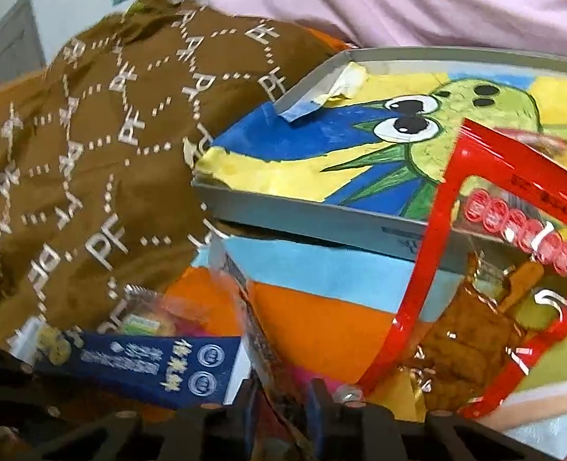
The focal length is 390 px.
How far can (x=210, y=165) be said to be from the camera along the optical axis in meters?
0.28

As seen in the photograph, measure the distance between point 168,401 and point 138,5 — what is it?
0.53 m

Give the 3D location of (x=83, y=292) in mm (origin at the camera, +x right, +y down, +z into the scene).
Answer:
(-135, 38, 239)

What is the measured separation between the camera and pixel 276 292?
221 millimetres

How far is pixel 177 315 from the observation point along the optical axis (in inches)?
8.62

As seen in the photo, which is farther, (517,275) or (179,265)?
(179,265)

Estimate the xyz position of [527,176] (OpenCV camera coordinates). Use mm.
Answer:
(94, -25, 131)

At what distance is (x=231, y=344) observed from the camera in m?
0.18

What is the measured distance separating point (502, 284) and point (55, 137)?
15.79 inches

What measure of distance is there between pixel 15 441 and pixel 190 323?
133 millimetres

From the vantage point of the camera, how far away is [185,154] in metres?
0.28

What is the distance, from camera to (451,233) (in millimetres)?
146

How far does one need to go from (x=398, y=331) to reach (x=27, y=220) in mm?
307

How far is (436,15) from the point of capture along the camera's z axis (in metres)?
0.35

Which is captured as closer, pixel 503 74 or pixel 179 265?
pixel 179 265

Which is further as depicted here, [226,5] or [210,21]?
[226,5]

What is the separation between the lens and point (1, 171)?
0.32 metres

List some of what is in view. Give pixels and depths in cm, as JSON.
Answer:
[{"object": "tray", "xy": [332, 228], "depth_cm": 21.7}]
